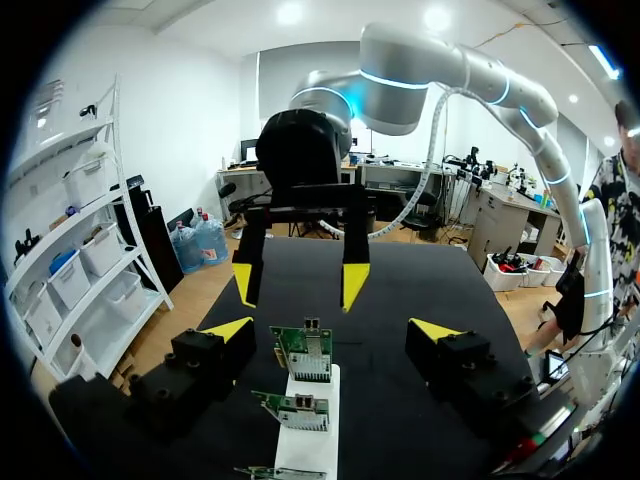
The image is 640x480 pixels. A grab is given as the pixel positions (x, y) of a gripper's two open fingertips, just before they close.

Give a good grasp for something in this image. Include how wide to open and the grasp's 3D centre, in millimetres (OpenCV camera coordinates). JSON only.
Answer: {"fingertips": [[266, 343], [340, 343]], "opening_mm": 84, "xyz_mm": [-30, 112, 216]}

